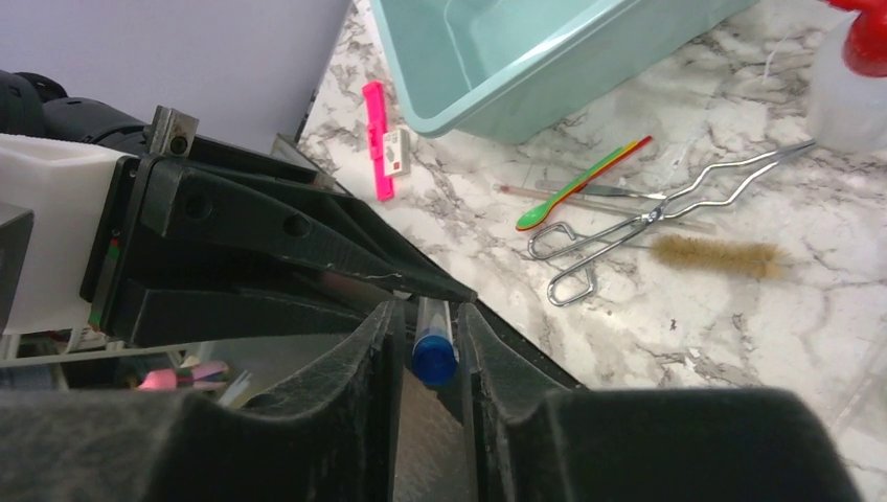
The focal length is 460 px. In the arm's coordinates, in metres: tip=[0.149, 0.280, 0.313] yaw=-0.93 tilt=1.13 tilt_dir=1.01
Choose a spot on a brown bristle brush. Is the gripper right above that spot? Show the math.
Brown bristle brush: at (741, 258)
Where the gripper would land: (436, 311)
Error right in the picture ≈ 0.064 m
Error up in the picture ≈ 0.037 m
Picture right, in the arm's axes = (cos(yaw), sin(yaw)) = (cos(-0.93), sin(-0.93)) = (0.598, -0.802)
Picture up, in the arm's axes = (-sin(yaw), cos(yaw)) = (0.802, 0.598)
Move = error right · picture right + error up · picture up = 0.064 · (0.598, -0.802) + 0.037 · (0.802, 0.598) = (0.068, -0.029) m
Target = tip + move = (0.149, 0.280) + (0.068, -0.029) = (0.217, 0.251) m
Length of the move = √(0.068² + (-0.029)²) = 0.074 m
Lined up (within 0.02 m)? 0.074 ≥ 0.02, so no
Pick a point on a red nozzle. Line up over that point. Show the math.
Red nozzle: at (860, 51)
Where the gripper would land: (436, 311)
Error right in the picture ≈ 0.131 m
Error up in the picture ≈ 0.122 m
Picture right, in the arm's axes = (cos(yaw), sin(yaw)) = (cos(-0.93), sin(-0.93)) = (0.598, -0.802)
Picture up, in the arm's axes = (-sin(yaw), cos(yaw)) = (0.802, 0.598)
Move = error right · picture right + error up · picture up = 0.131 · (0.598, -0.802) + 0.122 · (0.802, 0.598) = (0.176, -0.032) m
Target = tip + move = (0.149, 0.280) + (0.176, -0.032) = (0.325, 0.248) m
Length of the move = √(0.176² + (-0.032)²) = 0.179 m
Lined up already (within 0.02 m)? 0.179 ≥ 0.02, so no
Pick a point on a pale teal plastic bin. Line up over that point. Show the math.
Pale teal plastic bin: at (571, 54)
Where the gripper would land: (436, 311)
Error right in the picture ≈ -0.014 m (measured parallel to the ground, though from here the point appears right of the landing spot)
Error up in the picture ≈ 0.177 m
Picture right, in the arm's axes = (cos(yaw), sin(yaw)) = (cos(-0.93), sin(-0.93)) = (0.598, -0.802)
Picture up, in the arm's axes = (-sin(yaw), cos(yaw)) = (0.802, 0.598)
Move = error right · picture right + error up · picture up = -0.014 · (0.598, -0.802) + 0.177 · (0.802, 0.598) = (0.134, 0.117) m
Target = tip + move = (0.149, 0.280) + (0.134, 0.117) = (0.283, 0.397) m
Length of the move = √(0.134² + 0.117²) = 0.178 m
Lined up already (within 0.02 m)? 0.178 ≥ 0.02, so no
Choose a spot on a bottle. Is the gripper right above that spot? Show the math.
Bottle: at (848, 81)
Where the gripper would land: (436, 311)
Error right in the picture ≈ 0.127 m
Error up in the picture ≈ 0.117 m
Picture right, in the arm's axes = (cos(yaw), sin(yaw)) = (cos(-0.93), sin(-0.93)) = (0.598, -0.802)
Picture up, in the arm's axes = (-sin(yaw), cos(yaw)) = (0.802, 0.598)
Move = error right · picture right + error up · picture up = 0.127 · (0.598, -0.802) + 0.117 · (0.802, 0.598) = (0.170, -0.032) m
Target = tip + move = (0.149, 0.280) + (0.170, -0.032) = (0.319, 0.248) m
Length of the move = √(0.170² + (-0.032)²) = 0.173 m
Lined up (within 0.02 m)? 0.173 ≥ 0.02, so no
